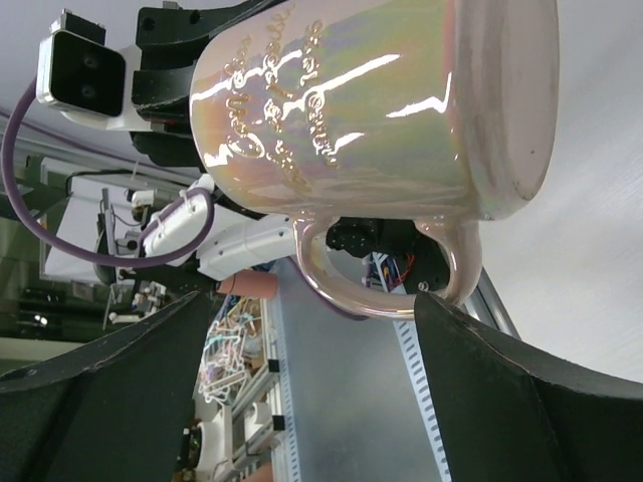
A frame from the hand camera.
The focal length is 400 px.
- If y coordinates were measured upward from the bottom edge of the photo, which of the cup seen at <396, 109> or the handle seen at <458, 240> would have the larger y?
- The cup
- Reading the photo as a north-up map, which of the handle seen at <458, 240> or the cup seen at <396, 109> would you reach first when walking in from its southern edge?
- The handle
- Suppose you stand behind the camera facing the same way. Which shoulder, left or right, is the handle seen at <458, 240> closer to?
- Right
